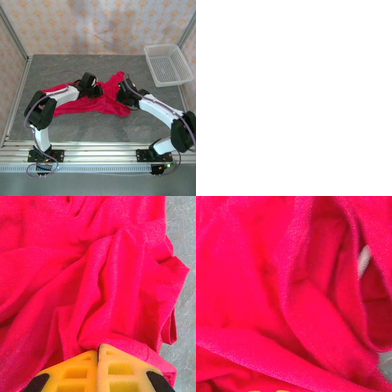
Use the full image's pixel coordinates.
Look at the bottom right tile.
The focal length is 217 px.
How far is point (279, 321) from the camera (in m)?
0.17
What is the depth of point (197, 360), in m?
0.17
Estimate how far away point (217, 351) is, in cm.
14.7
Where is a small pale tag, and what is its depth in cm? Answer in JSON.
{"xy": [363, 259], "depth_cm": 15.1}
